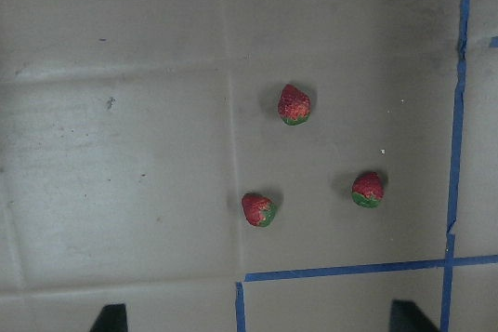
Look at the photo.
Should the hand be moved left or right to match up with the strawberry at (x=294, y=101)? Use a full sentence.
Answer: With respect to the fingers, the strawberry at (x=294, y=101) is located on the right.
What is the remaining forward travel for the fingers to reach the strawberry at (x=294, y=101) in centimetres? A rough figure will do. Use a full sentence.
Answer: Along where the gripper points, the separation between its tips and the strawberry at (x=294, y=101) is 26 cm.
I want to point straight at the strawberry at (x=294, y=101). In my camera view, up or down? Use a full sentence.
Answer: Judging by the wrist camera, the tool tip reaches alignment with the strawberry at (x=294, y=101) by moving up.
